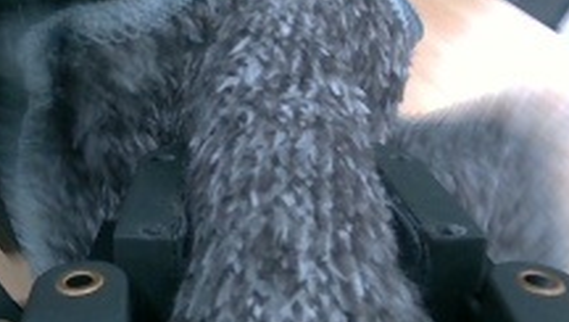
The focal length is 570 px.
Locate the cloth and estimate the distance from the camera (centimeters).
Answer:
(291, 77), 9.1 centimeters

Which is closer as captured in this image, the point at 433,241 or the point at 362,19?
the point at 433,241

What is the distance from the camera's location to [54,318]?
62 millimetres

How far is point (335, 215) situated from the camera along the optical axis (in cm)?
7.6

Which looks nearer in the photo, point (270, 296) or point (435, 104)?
point (270, 296)

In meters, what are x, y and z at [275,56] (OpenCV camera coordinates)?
(-0.002, -0.017, 0.093)

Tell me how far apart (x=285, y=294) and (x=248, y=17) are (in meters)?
0.054

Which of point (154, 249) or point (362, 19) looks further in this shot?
point (362, 19)

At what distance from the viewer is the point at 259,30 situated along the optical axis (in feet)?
0.320

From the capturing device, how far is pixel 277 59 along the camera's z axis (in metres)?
0.093

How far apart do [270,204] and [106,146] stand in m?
0.051

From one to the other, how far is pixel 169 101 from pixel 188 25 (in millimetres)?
16

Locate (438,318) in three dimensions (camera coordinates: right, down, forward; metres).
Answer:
(0.020, 0.021, 0.078)

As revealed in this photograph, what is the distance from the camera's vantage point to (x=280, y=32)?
9.7cm

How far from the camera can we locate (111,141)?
4.45 inches

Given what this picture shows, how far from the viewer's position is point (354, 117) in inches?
3.62

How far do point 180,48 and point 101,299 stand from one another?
63 mm

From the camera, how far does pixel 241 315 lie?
6.5 centimetres
